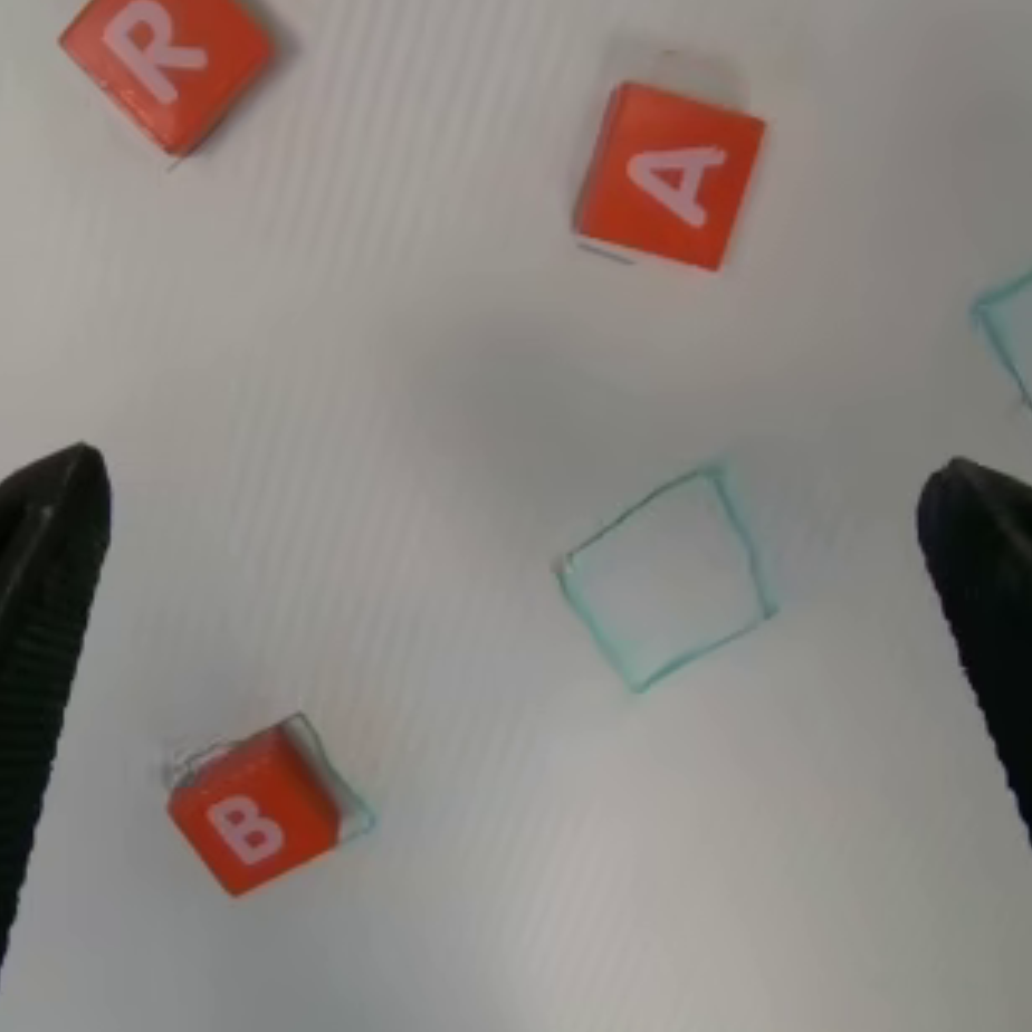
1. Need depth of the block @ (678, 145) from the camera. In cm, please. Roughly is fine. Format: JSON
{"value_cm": 21}
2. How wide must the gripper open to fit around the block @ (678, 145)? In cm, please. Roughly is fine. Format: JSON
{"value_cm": 3}
